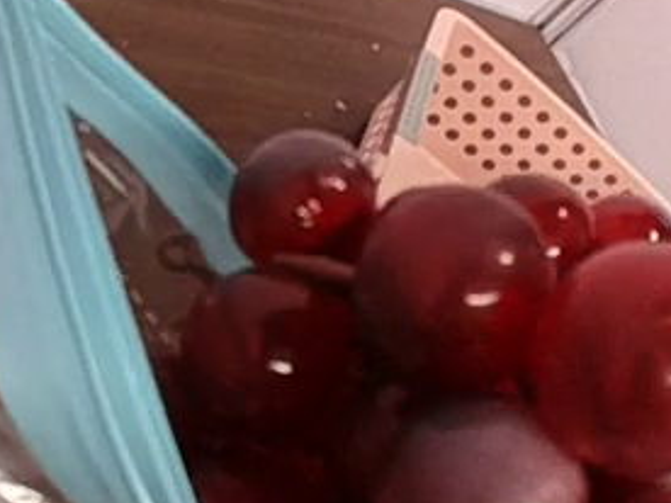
pixel (567, 295) camera depth: 8 centimetres
pixel (455, 482) range from camera: 7 centimetres
viewer distance to pixel (397, 470): 8 centimetres
closer: pixel (506, 253) or pixel (98, 8): pixel (506, 253)
pixel (433, 32) range from camera: 41 centimetres
viewer distance to pixel (601, 351): 7 centimetres
